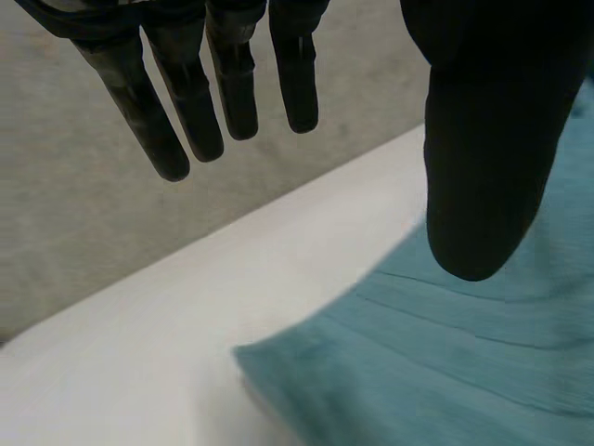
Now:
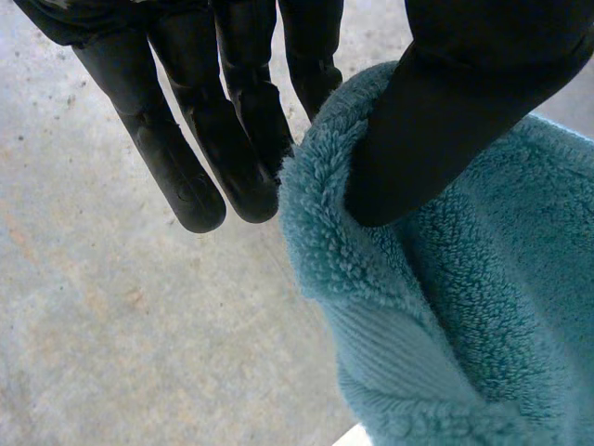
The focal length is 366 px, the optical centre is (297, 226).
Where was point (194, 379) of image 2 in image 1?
[107, 141]
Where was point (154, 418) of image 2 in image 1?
[66, 168]
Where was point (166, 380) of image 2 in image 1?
[78, 136]
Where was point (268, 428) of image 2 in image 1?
[176, 198]
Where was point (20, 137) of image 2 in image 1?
out of view
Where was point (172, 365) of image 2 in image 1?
[85, 123]
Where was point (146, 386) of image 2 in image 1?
[57, 137]
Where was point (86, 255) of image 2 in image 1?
out of view
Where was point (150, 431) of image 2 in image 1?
[62, 179]
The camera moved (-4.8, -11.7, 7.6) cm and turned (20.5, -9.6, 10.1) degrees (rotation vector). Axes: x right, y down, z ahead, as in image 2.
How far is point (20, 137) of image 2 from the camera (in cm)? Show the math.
Match in image 1: out of view, so can't triangulate
Depth ≈ 61.8 cm
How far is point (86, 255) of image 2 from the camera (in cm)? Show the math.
Match in image 1: out of view, so can't triangulate
Depth ≈ 60.8 cm
